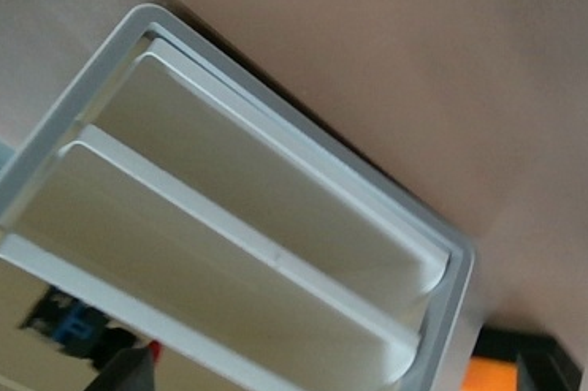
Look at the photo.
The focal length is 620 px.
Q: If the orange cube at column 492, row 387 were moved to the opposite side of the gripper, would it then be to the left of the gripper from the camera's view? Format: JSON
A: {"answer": "yes"}
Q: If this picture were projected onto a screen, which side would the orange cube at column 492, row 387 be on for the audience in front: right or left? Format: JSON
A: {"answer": "right"}
